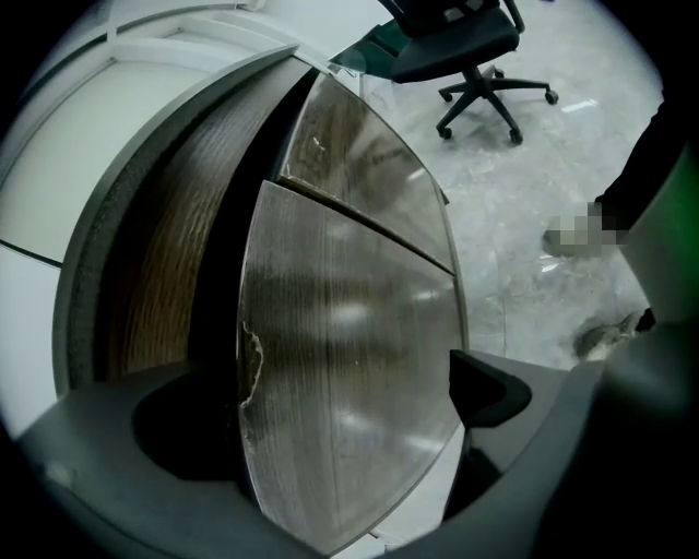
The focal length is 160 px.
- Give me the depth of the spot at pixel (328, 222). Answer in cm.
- around 13.8 centimeters
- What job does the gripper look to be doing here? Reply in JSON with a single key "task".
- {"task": "apparently handling or opening/closing a wood-grain furniture panel"}
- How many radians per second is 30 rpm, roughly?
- 30 rpm is about 3.14 rad/s.
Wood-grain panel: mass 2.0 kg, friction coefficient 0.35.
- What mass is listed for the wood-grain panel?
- The panel's listed mass is 2.0 kg.
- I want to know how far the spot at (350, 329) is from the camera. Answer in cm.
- around 13.9 centimeters
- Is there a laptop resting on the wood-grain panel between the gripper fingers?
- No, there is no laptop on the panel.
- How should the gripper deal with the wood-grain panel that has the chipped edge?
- Grip it gently away from the damaged edge and move it slowly so the surface layer doesn't peel further.
